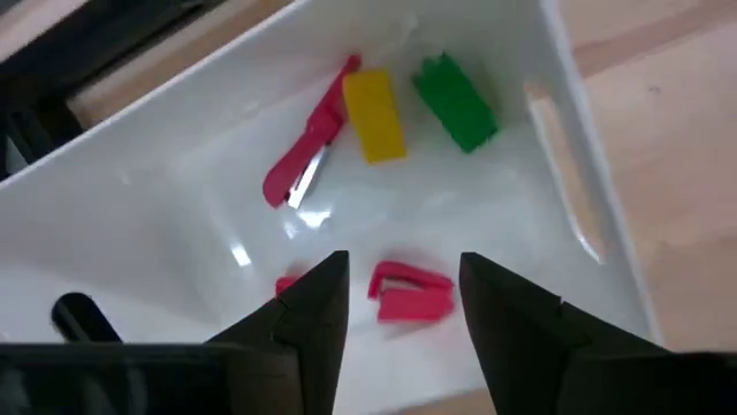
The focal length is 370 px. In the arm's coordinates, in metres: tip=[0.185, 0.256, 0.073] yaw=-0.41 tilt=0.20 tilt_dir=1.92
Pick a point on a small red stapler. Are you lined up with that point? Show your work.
Small red stapler: pixel (410, 292)
Going straight down, the gripper lands at: (412, 220)
Error right in the image ≈ 0.000 m
Error up in the image ≈ -0.035 m
Image right, in the arm's axes = (cos(yaw), sin(yaw)) = (cos(-0.41), sin(-0.41)) = (0.917, -0.399)
Image up, in the arm's axes = (-sin(yaw), cos(yaw)) = (0.399, 0.917)
Move = error right × image right + error up × image up = 0.000 × (0.917, -0.399) + (-0.035) × (0.399, 0.917) = (-0.014, -0.032) m
New position = tip + move = (0.185, 0.256) + (-0.014, -0.032) = (0.171, 0.224) m
Distance to move = √((-0.014)² + (-0.032)²) = 0.035 m
Lined up (within 0.02 m)? 0.035 ≥ 0.02, so no
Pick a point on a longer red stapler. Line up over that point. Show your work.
Longer red stapler: pixel (306, 150)
Going straight down, the gripper lands at: (412, 220)
Error right in the image ≈ -0.048 m
Error up in the image ≈ 0.033 m
Image right, in the arm's axes = (cos(yaw), sin(yaw)) = (cos(-0.41), sin(-0.41)) = (0.917, -0.399)
Image up, in the arm's axes = (-sin(yaw), cos(yaw)) = (0.399, 0.917)
Move = error right × image right + error up × image up = -0.048 × (0.917, -0.399) + 0.033 × (0.399, 0.917) = (-0.031, 0.049) m
New position = tip + move = (0.185, 0.256) + (-0.031, 0.049) = (0.154, 0.305) m
Distance to move = √((-0.031)² + 0.049²) = 0.058 m
Lined up before moving (within 0.02 m)? 0.058 ≥ 0.02, so no
